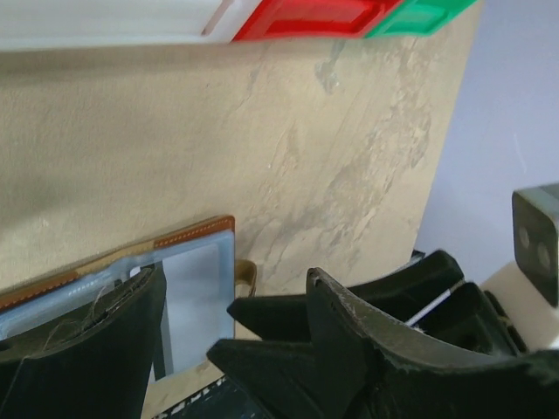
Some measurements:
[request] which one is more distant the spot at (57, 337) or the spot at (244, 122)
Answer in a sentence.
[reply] The spot at (244, 122) is farther.
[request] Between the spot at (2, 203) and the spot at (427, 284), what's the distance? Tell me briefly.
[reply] About 195 millimetres, straight-line.
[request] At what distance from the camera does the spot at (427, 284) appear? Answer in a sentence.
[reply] It's 190 millimetres away.
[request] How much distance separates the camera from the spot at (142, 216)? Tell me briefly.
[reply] 198 millimetres or so.
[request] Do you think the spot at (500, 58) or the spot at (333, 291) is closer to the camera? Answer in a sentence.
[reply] It's the spot at (333, 291).
